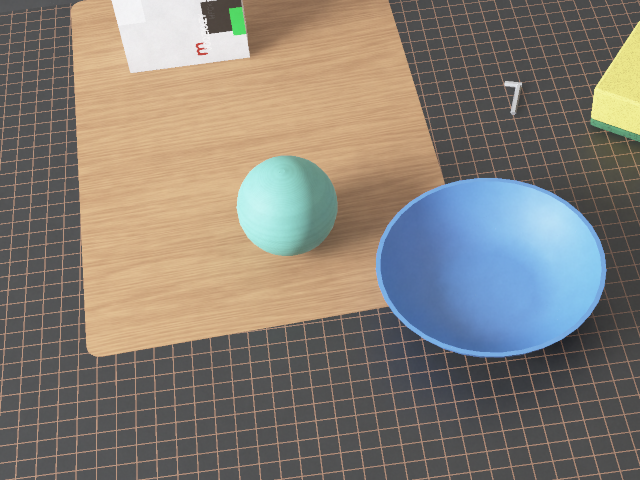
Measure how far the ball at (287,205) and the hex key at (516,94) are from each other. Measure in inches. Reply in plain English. Roughly 9.1 inches in a straight line.
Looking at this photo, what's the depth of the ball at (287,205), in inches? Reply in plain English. That's 32.0 inches.
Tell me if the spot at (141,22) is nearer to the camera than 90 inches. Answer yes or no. yes
